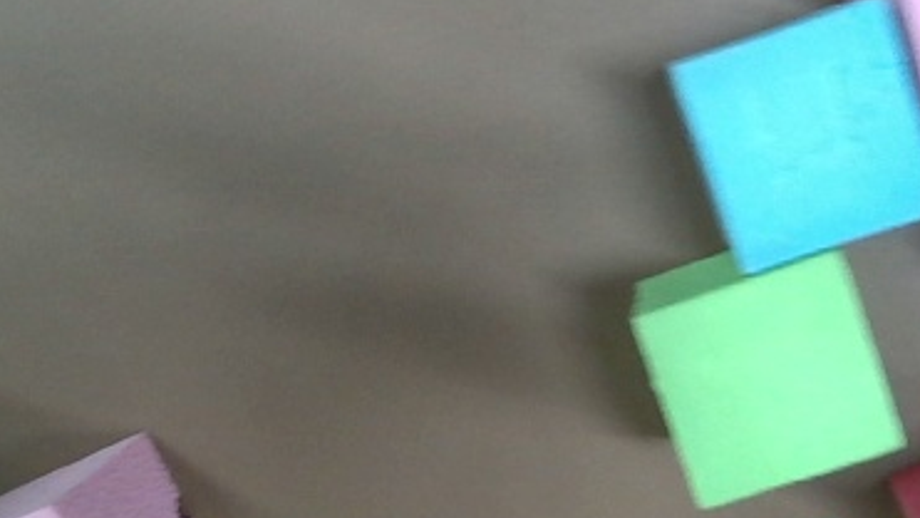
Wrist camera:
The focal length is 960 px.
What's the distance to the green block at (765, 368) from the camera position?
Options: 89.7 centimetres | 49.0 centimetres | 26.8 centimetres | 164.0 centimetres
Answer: 26.8 centimetres
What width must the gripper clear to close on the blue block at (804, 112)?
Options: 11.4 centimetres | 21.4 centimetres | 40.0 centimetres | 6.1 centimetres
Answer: 6.1 centimetres
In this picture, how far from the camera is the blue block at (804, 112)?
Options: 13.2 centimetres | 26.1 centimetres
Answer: 26.1 centimetres
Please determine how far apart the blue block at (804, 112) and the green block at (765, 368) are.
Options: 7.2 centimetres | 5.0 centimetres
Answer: 7.2 centimetres
